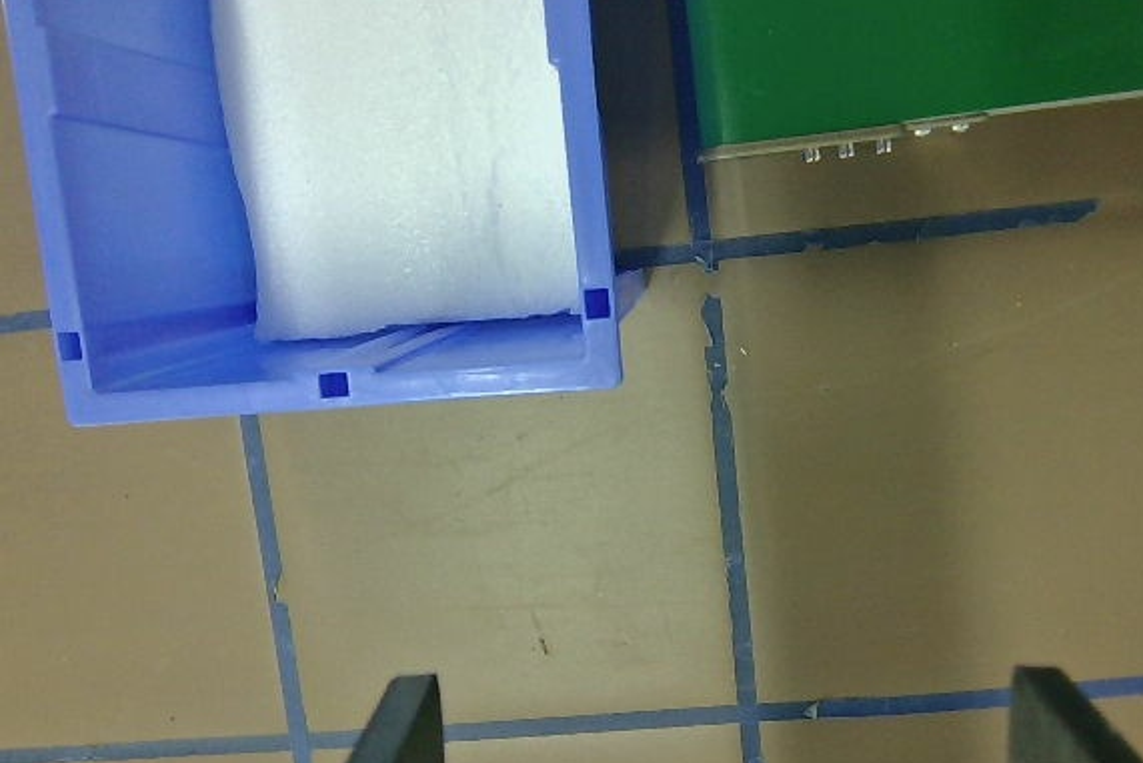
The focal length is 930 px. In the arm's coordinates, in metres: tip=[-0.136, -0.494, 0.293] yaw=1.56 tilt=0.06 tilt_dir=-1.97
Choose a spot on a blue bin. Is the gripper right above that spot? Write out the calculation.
Blue bin: at (141, 211)
Spot straight below the gripper: (710, 420)
Gap right in the image ≈ -0.222 m
Gap up in the image ≈ 0.103 m
Image right, in the arm's axes = (cos(yaw), sin(yaw)) = (cos(1.56), sin(1.56)) = (0.011, 1.000)
Image up, in the arm's axes = (-sin(yaw), cos(yaw)) = (-1.000, 0.011)
Move = gap right * image right + gap up * image up = -0.222 * (0.011, 1.000) + 0.103 * (-1.000, 0.011) = (-0.105, -0.221) m
New position = tip + move = (-0.136, -0.494) + (-0.105, -0.221) = (-0.241, -0.715) m
Length of the move = sqrt((-0.105)^2 + (-0.221)^2) = 0.245 m
Lined up (within 0.02 m)? 0.245 >= 0.02, so no
